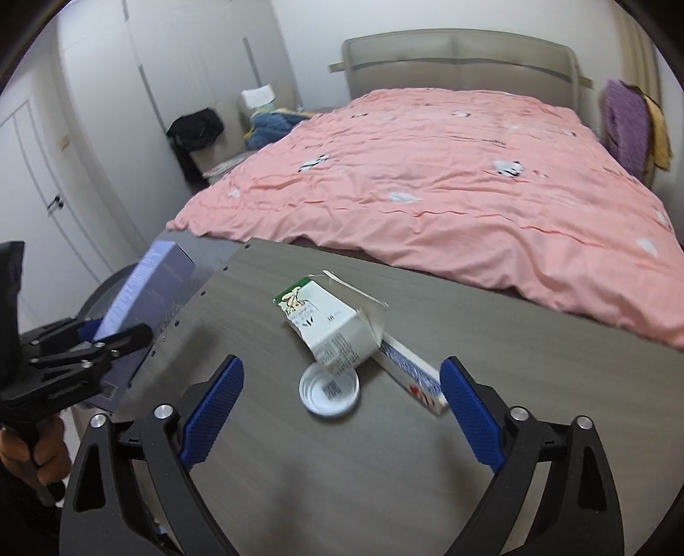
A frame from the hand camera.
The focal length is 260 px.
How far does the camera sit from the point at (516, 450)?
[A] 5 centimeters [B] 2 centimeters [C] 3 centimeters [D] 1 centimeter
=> [A]
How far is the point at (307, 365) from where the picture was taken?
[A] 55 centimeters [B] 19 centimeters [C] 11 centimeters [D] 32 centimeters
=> [B]
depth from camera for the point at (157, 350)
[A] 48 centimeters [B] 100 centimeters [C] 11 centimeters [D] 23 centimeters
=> [D]
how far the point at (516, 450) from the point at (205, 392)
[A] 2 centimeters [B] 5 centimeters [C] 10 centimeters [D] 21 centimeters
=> [C]
